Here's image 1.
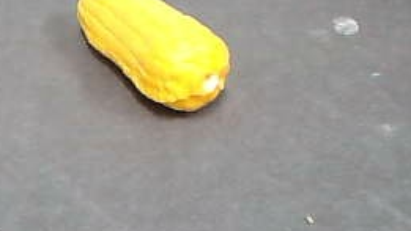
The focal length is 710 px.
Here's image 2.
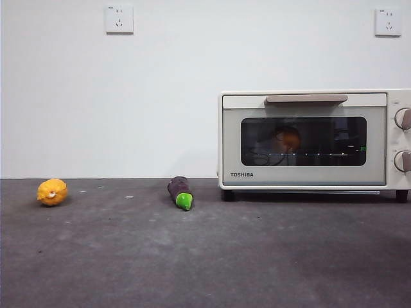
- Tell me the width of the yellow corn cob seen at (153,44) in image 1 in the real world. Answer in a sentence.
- To fit around the yellow corn cob seen at (153,44) in image 1, the fingers should spread 4.6 cm.
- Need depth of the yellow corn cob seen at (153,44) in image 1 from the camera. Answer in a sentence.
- Seen from the camera, the yellow corn cob seen at (153,44) in image 1 lies at a depth of 35.9 cm.
